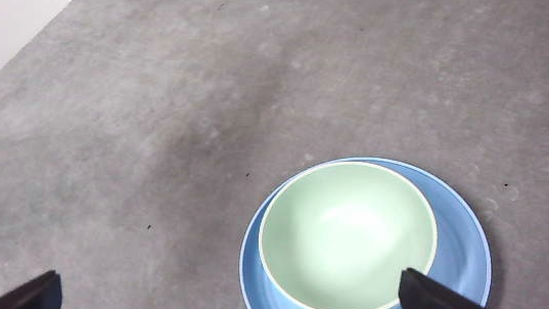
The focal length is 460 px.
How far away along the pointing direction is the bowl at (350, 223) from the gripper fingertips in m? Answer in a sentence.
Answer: The axial distance from the jaws to the bowl is 0.273 metres.
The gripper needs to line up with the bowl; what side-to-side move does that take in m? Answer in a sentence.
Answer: The side offset from the fingertips to the bowl works out to 0.110 metres right.
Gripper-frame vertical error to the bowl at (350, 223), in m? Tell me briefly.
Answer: It's 0.124 metres down in the gripper's frame.
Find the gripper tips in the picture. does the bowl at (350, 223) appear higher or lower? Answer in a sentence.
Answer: In the picture, the bowl at (350, 223) appears higher than the gripper tips.
